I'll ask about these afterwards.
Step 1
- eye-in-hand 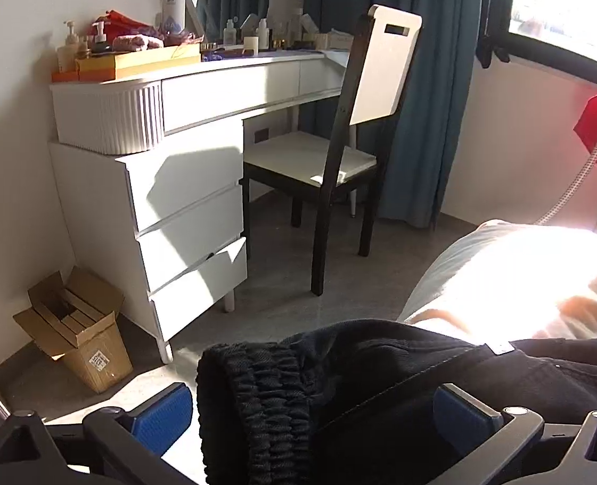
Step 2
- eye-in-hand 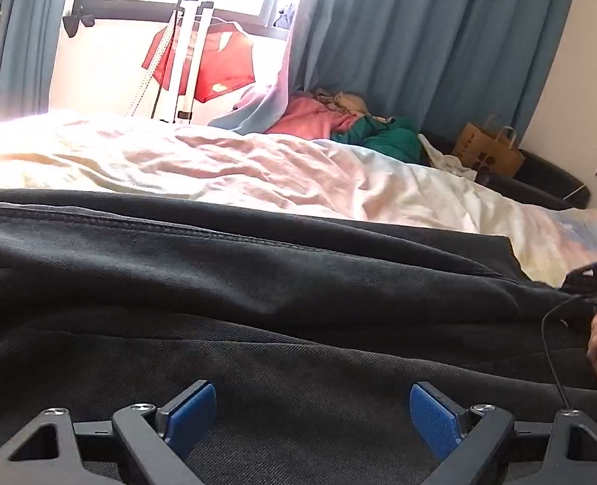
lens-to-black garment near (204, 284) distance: 246 mm
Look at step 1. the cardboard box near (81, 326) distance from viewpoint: 929 mm
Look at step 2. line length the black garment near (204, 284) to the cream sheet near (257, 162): 388 mm
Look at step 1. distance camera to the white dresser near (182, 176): 882 mm
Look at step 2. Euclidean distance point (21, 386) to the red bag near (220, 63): 1318 mm
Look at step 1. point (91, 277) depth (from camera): 1054 mm
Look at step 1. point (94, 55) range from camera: 769 mm
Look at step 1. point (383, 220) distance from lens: 1824 mm
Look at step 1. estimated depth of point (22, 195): 906 mm
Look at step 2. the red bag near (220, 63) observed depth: 1270 mm
